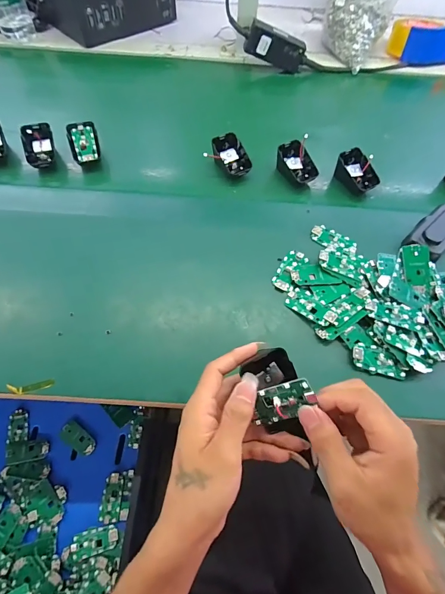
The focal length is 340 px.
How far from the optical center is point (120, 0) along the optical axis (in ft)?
2.230

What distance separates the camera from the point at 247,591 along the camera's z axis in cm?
37.1

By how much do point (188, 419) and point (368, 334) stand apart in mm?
250

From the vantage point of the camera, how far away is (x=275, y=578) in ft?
1.269

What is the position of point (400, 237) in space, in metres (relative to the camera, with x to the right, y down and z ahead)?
(0.245, -0.082, 0.462)

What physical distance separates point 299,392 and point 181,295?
0.210 meters

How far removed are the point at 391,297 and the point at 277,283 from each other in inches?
5.53

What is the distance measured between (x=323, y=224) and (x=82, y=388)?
377 mm

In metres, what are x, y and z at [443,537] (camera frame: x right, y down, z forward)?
(0.595, 0.647, 0.904)

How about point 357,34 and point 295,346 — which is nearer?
point 295,346

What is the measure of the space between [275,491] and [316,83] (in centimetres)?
77.2

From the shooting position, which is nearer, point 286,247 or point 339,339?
point 339,339

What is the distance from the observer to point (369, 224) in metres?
0.476

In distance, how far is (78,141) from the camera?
518 mm

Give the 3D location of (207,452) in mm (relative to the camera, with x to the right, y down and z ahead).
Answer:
(-11, 112, 243)

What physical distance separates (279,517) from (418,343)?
0.263 metres

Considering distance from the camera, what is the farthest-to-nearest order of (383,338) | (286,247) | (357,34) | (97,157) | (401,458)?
(357,34) → (97,157) → (286,247) → (383,338) → (401,458)

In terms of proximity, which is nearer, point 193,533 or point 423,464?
point 193,533

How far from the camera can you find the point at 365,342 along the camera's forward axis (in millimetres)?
399

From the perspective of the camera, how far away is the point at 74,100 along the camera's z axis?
0.671m

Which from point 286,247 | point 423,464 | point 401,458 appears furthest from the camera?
point 423,464

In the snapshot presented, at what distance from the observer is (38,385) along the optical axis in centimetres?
36.3

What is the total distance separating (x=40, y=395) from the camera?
359mm
